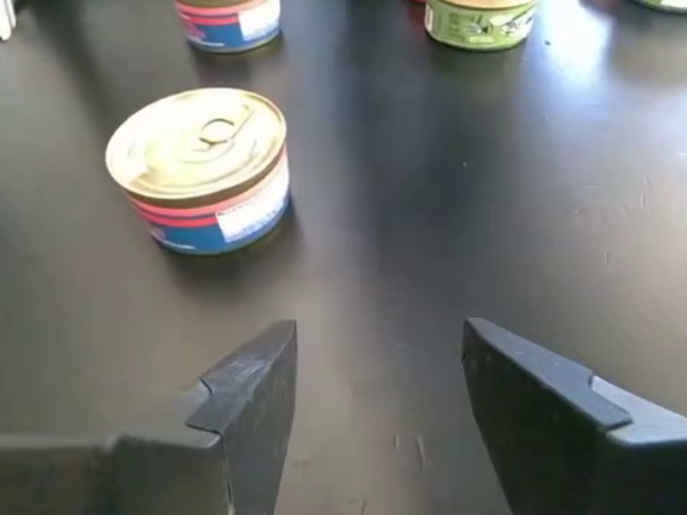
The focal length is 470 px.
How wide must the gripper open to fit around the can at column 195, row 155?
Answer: About 8.2cm
